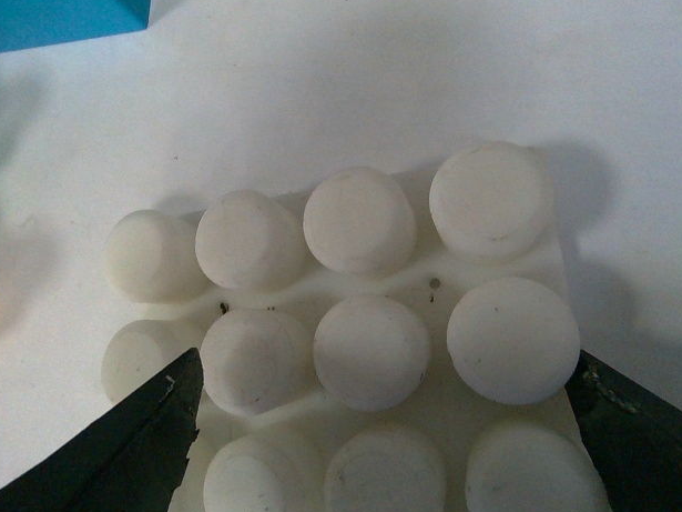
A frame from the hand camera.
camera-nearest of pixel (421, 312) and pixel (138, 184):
pixel (421, 312)
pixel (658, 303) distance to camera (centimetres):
10.7
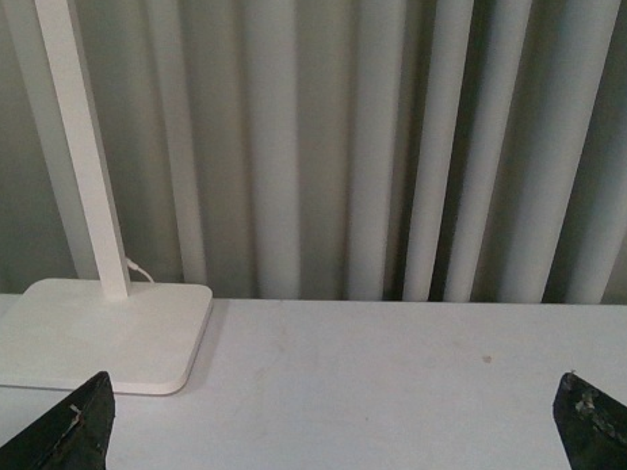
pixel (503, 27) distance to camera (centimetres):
47.8
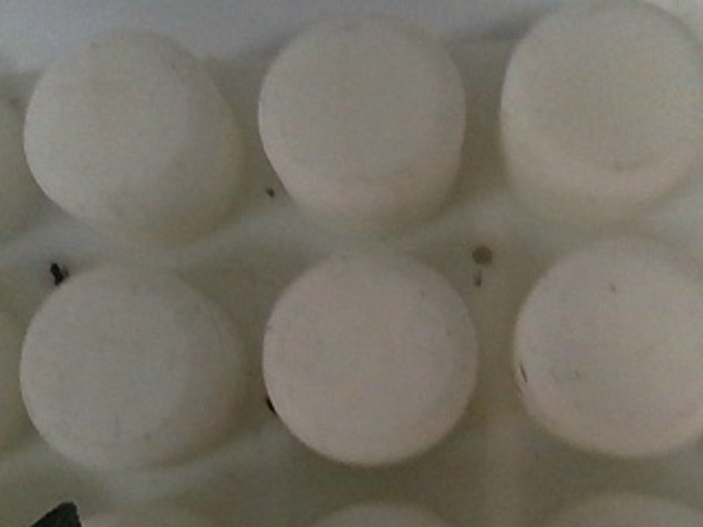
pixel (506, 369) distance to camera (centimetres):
11.5
